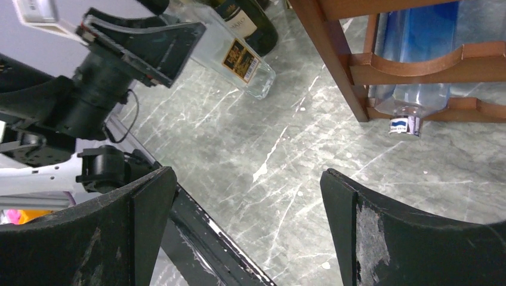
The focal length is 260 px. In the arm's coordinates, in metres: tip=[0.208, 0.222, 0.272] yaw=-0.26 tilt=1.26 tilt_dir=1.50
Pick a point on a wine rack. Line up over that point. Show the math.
Wine rack: at (473, 64)
Going straight down, the gripper lands at: (347, 208)
Gap right in the picture ≈ 0.143 m
Gap up in the picture ≈ 0.097 m
Picture right, in the arm's axes = (cos(yaw), sin(yaw)) = (cos(-0.26), sin(-0.26)) = (0.966, -0.257)
Picture up, in the arm's axes = (-sin(yaw), cos(yaw)) = (0.257, 0.966)
Move = gap right · picture right + gap up · picture up = 0.143 · (0.966, -0.257) + 0.097 · (0.257, 0.966) = (0.163, 0.057) m
Target = tip + move = (0.208, 0.222) + (0.163, 0.057) = (0.371, 0.279) m
Distance to move = √(0.163² + 0.057²) = 0.173 m
Lined up to begin with (within 0.02 m)? 0.173 ≥ 0.02, so no
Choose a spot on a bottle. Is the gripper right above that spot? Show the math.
Bottle: at (420, 27)
Going straight down, the gripper lands at: (347, 208)
Gap right in the picture ≈ 0.124 m
Gap up in the picture ≈ 0.189 m
Picture right, in the arm's axes = (cos(yaw), sin(yaw)) = (cos(-0.26), sin(-0.26)) = (0.966, -0.257)
Picture up, in the arm's axes = (-sin(yaw), cos(yaw)) = (0.257, 0.966)
Move = gap right · picture right + gap up · picture up = 0.124 · (0.966, -0.257) + 0.189 · (0.257, 0.966) = (0.168, 0.151) m
Target = tip + move = (0.208, 0.222) + (0.168, 0.151) = (0.376, 0.373) m
Distance to move = √(0.168² + 0.151²) = 0.226 m
Lined up (within 0.02 m)? 0.226 ≥ 0.02, so no
